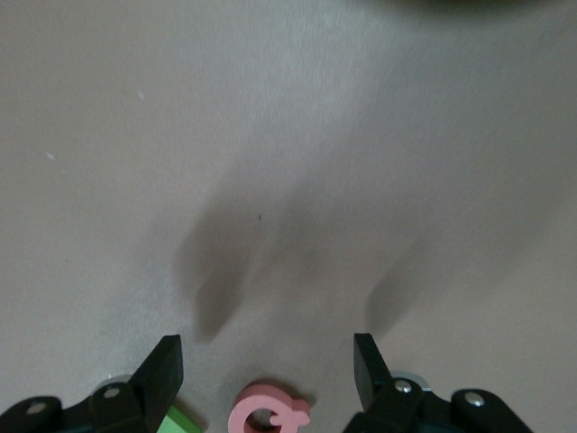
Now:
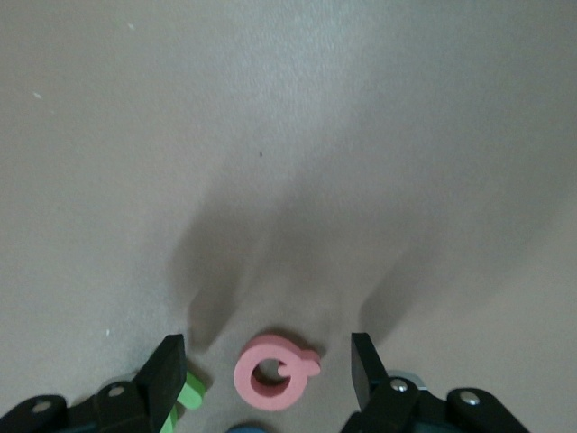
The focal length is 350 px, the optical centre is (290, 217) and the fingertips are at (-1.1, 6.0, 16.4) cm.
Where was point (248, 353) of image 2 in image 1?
[242, 403]
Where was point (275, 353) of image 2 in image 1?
[268, 403]
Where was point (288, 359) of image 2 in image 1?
[279, 410]
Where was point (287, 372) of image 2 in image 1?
[278, 421]
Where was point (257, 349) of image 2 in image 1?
[251, 399]
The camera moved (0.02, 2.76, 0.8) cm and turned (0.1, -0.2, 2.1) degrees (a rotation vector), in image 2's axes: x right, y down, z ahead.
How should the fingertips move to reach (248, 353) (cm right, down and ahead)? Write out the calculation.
Match in image 1: (242, 403)
Lens distortion: small
With the camera's turn undone = (242, 403) rotated by (-0.1, 0.2, -2.1) degrees = (250, 405)
Parallax in y = 405 - 353 = 52 px
Pixels from centre = 405 - 217 = 188 px
Depth = (focal length · move down - pixels from centre · move ahead) / parallax = (350 · 2.76 - 188 · 0.8) / 52 = (966 - 150.4) / 52 = 815.6 / 52 = 15.7 cm
Right of the camera = (x - centre x) · depth / focal length = (248 - 290) · 15.7 / 350 = -1.9 cm
Down from the camera = (y - centre y) · depth / focal length = (353 - 217) · 15.7 / 350 = 6.1 cm
From the fingertips = (right, down, depth) - fingertips = (-1.9, 6.1, 15.7) - (-1.1, 6.0, 16.4) = (-0.8, 0.1, -0.7) cm
Between the fingers? yes
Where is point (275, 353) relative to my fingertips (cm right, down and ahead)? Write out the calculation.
Match in image 1: (268, 403)
Lens distortion: small
With the camera's turn undone = (268, 403) rotated by (-0.1, 0.2, -2.1) degrees = (276, 404)
Parallax in y = 404 - 353 = 51 px
Pixels from centre = 404 - 217 = 187 px
Depth = (focal length · move down - pixels from centre · move ahead) / parallax = (350 · 2.76 - 187 · 0.8) / 51 = (966 - 149.6) / 51 = 816.4 / 51 = 16.0 cm
Right of the camera = (x - centre x) · depth / focal length = (275 - 290) · 16.0 / 350 = -0.7 cm
Down from the camera = (y - centre y) · depth / focal length = (353 - 217) · 16.0 / 350 = 6.2 cm
From the fingertips = (right, down, depth) - fingertips = (-0.7, 6.2, 16.0) - (-1.1, 6.0, 16.4) = (0.4, 0.2, -0.4) cm
Between the fingers? yes
